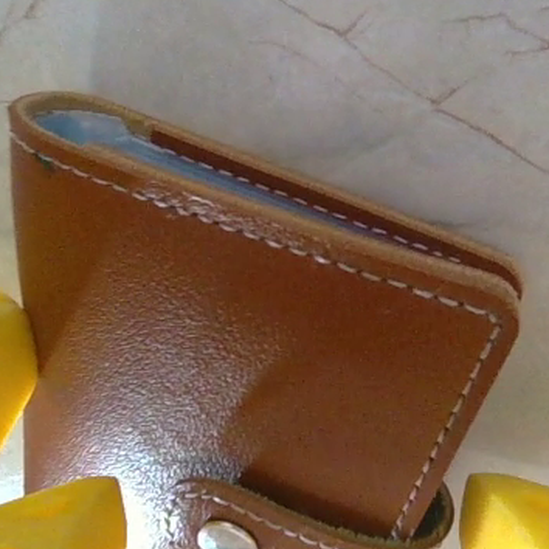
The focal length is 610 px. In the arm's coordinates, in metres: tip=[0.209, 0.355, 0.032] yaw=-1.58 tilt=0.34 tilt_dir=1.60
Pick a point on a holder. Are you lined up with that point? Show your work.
Holder: at (258, 352)
Spot straight below the gripper: (290, 506)
Error right in the picture ≈ -0.004 m
Error up in the picture ≈ 0.028 m
Picture right, in the arm's axes = (cos(yaw), sin(yaw)) = (cos(-1.58), sin(-1.58)) = (-0.009, -1.000)
Picture up, in the arm's axes = (-sin(yaw), cos(yaw)) = (1.000, -0.009)
Move = error right · picture right + error up · picture up = -0.004 · (-0.009, -1.000) + 0.028 · (1.000, -0.009) = (0.028, 0.004) m
Target = tip + move = (0.209, 0.355) + (0.028, 0.004) = (0.237, 0.359) m
Distance to move = √(0.028² + 0.004²) = 0.028 m
Lined up (within 0.02 m)? 0.028 ≥ 0.02, so no
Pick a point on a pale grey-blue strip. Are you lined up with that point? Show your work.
Pale grey-blue strip: at (118, 135)
Spot straight below the gripper: (290, 506)
Error right in the picture ≈ -0.029 m
Error up in the picture ≈ 0.052 m
Picture right, in the arm's axes = (cos(yaw), sin(yaw)) = (cos(-1.58), sin(-1.58)) = (-0.009, -1.000)
Picture up, in the arm's axes = (-sin(yaw), cos(yaw)) = (1.000, -0.009)
Move = error right · picture right + error up · picture up = -0.029 · (-0.009, -1.000) + 0.052 · (1.000, -0.009) = (0.052, 0.029) m
Target = tip + move = (0.209, 0.355) + (0.052, 0.029) = (0.261, 0.384) m
Distance to move = √(0.052² + 0.029²) = 0.060 m
Lined up (within 0.02 m)? 0.060 ≥ 0.02, so no
